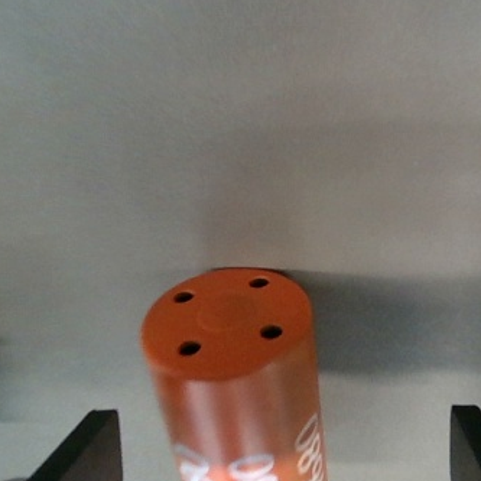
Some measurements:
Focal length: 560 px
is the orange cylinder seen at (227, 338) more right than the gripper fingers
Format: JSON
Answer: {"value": false}
